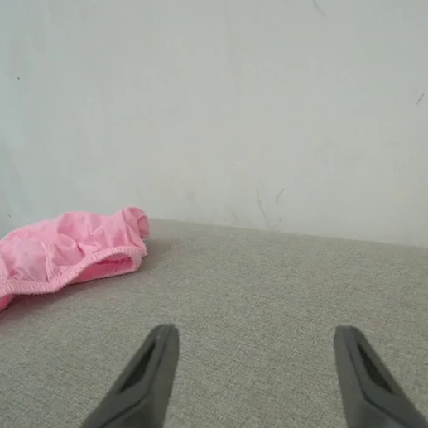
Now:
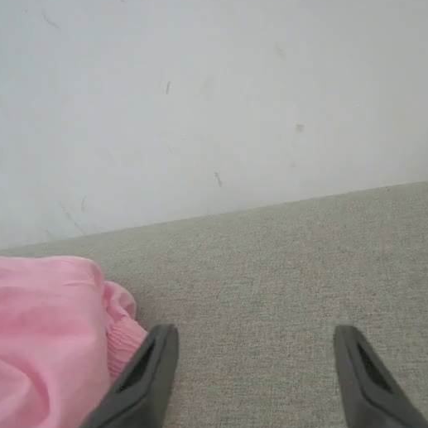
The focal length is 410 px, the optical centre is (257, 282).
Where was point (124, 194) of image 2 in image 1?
[323, 197]
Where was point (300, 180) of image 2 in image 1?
out of view
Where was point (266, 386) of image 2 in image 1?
out of view
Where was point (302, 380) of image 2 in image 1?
out of view
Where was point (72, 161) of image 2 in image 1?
[283, 152]
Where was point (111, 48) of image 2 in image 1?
[371, 46]
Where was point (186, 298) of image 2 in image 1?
out of view
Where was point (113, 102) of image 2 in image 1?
[350, 102]
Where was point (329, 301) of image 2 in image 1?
out of view
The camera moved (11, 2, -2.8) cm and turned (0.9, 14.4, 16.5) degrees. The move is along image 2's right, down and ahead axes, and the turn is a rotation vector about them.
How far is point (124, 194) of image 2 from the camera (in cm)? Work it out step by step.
Same point in image 1: (323, 197)
Lens distortion: small
Corrected for the turn = (323, 197) rotated by (-0.9, -14.4, -16.5) degrees = (195, 203)
Disparity in x = 195 - 124 = 71 px
Pixels from centre = 195 - 257 = -62 px
Depth = (focal length * move right - pixels from centre * move ahead) / disparity = (410 * 11 - (-62) * (-2.8)) / 71 = (4510 - 173.6) / 71 = 4336.4 / 71 = 61.1 cm
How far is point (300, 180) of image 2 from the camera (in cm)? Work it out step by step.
Same point in image 1: out of view, so can't triangulate
Depth by eye ~ 55.3 cm
